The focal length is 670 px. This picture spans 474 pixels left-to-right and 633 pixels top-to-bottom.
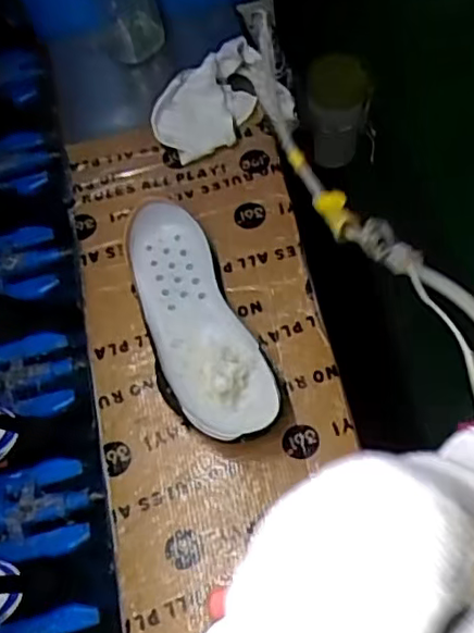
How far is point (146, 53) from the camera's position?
2.620 feet

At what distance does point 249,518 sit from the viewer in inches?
22.69

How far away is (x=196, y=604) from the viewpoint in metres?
0.550

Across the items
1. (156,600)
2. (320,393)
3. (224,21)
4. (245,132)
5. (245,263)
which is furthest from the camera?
(224,21)

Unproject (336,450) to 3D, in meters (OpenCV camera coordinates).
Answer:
(0.092, 0.124, 0.602)

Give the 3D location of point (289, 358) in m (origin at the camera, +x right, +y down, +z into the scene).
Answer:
(0.051, 0.041, 0.641)

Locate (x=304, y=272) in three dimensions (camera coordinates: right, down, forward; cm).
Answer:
(7.0, -4.3, 67.8)

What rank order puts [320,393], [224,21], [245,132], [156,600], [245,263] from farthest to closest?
[224,21] > [245,132] > [245,263] > [320,393] > [156,600]

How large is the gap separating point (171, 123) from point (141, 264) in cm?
19.1

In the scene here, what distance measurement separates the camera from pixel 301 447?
1.976ft

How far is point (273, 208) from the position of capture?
71.3 cm

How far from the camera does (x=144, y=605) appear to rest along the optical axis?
55.3cm

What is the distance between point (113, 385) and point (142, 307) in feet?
0.262

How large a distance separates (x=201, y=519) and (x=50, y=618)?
0.166 metres

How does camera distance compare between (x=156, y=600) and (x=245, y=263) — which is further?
(x=245, y=263)

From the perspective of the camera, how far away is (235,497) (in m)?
0.587

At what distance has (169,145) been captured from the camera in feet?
2.423

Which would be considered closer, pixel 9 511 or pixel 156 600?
pixel 156 600

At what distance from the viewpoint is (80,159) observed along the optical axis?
74.6 centimetres

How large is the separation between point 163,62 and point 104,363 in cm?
37.6

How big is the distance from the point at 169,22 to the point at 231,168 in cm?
21.6

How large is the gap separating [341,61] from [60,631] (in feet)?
2.257

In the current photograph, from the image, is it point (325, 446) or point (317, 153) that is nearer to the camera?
point (325, 446)
